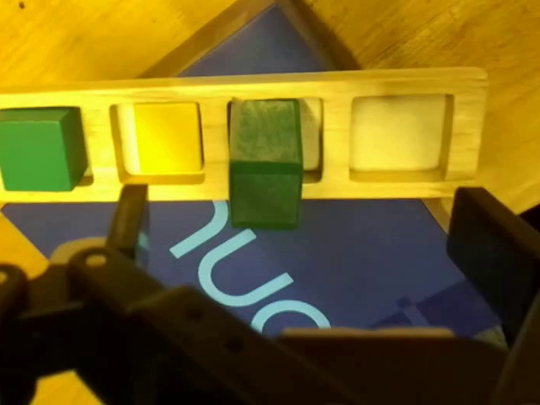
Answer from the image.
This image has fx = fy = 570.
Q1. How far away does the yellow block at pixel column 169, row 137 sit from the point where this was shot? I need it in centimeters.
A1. 23 centimeters

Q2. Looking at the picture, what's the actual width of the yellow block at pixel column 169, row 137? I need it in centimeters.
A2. 3 centimeters

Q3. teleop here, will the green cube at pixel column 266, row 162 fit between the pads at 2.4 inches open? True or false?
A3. true

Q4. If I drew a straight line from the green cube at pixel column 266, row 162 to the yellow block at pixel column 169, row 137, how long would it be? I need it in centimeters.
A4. 5 centimeters

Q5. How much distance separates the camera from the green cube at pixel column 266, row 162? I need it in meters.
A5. 0.20 meters

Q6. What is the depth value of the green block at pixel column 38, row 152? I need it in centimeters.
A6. 23 centimeters

